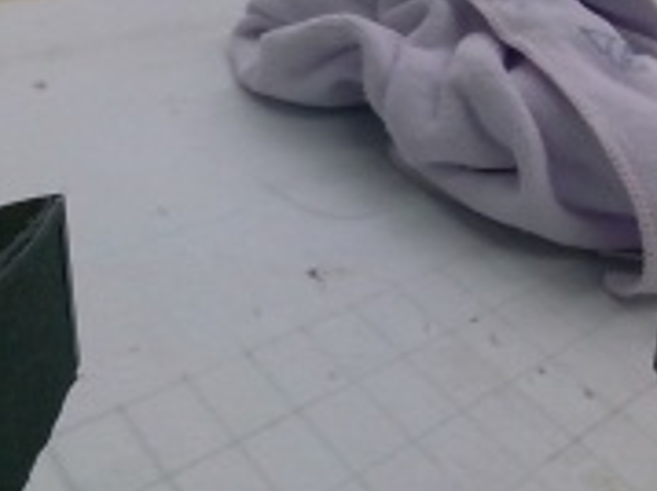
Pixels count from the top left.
Prompt: The point at column 233, row 111 or the point at column 229, row 463, farther from camera?
A) the point at column 229, row 463 B) the point at column 233, row 111
Response: B

Prompt: Which one is closer up, the point at column 460, row 467 or the point at column 471, row 232?
A) the point at column 460, row 467 B) the point at column 471, row 232
Response: A

Prompt: What's the distance from my viewpoint to the point at column 328, row 375?
A) 8.7 inches B) 5.2 inches
Response: A

Prompt: What's the as-the-crow-flies distance from the point at column 233, row 111 to the point at column 229, row 463?
A) 7.1 inches B) 10.1 inches
Response: A

Prompt: Say whether the point at column 126, row 346 sits closer to the lens than the point at column 512, row 34 does.
A) No B) Yes
Response: B

Prompt: Estimate the real-world distance between the point at column 460, row 467 and the point at column 328, row 375.
A) 2.5 inches B) 1.7 inches
Response: B

